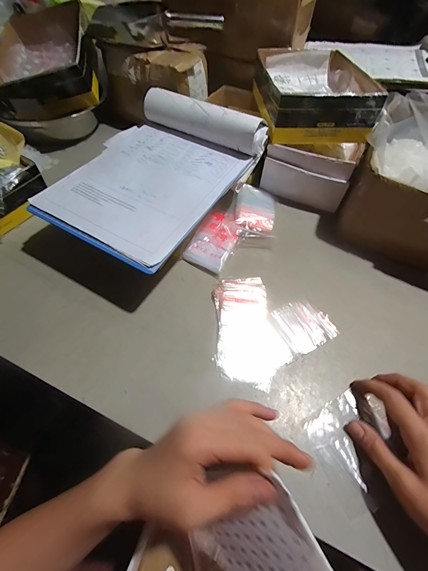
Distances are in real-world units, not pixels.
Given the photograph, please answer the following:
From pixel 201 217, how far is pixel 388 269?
1.072 feet

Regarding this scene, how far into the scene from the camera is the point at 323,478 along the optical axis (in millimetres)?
273

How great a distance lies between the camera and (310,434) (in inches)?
11.59

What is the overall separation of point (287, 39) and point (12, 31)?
61.5 centimetres

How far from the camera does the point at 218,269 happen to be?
41.3 centimetres

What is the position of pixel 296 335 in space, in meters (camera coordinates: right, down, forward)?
(0.110, 0.066, 0.361)

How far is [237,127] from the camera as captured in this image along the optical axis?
0.425 metres

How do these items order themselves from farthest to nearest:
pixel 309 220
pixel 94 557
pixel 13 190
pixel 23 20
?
pixel 23 20 > pixel 309 220 > pixel 13 190 > pixel 94 557

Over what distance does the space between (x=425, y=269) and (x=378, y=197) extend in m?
0.153

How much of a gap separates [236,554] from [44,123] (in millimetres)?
752

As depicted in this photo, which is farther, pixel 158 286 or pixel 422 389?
pixel 158 286

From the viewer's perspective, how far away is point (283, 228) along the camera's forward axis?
46.7 centimetres

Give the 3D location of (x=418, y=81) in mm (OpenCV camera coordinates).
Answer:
(460, -460, 605)

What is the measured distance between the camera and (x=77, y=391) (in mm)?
311

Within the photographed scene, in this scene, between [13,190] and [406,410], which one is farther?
[13,190]

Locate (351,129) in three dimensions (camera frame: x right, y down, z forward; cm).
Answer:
(23.6, -26.9, 46.4)

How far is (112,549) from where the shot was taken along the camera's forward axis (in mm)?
346

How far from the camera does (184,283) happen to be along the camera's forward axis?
402 millimetres

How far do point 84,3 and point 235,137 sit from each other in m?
0.624

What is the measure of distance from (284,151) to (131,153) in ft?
0.860

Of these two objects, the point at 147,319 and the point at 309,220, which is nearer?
the point at 147,319

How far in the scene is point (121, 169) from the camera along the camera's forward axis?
421 mm

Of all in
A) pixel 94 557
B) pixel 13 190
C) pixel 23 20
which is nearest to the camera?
pixel 94 557
